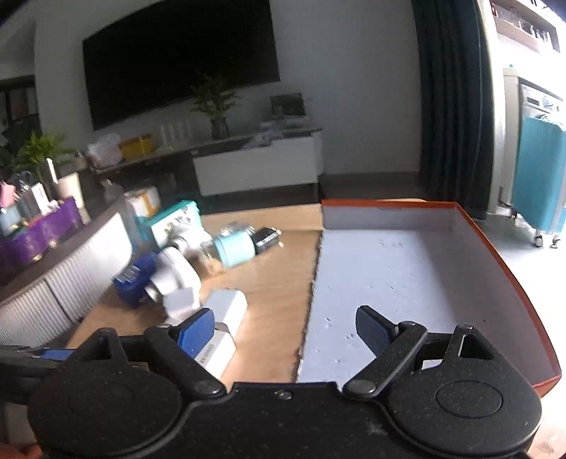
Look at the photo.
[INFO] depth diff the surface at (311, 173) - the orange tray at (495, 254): 1.00 m
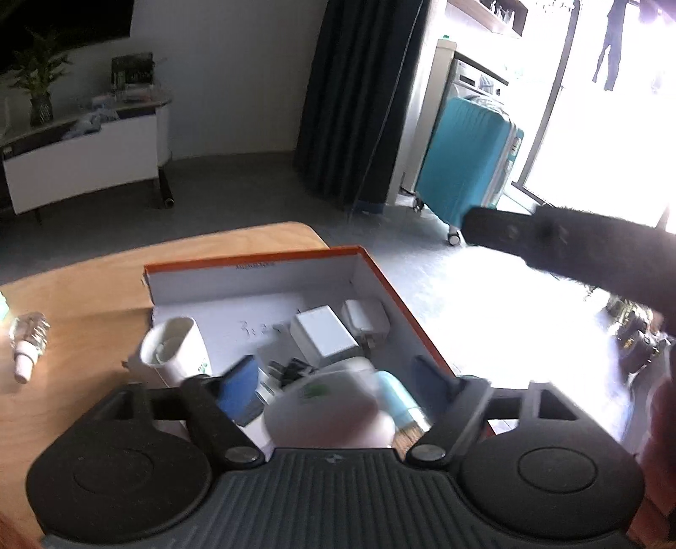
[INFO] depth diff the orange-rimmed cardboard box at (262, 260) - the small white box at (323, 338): 0.04 m
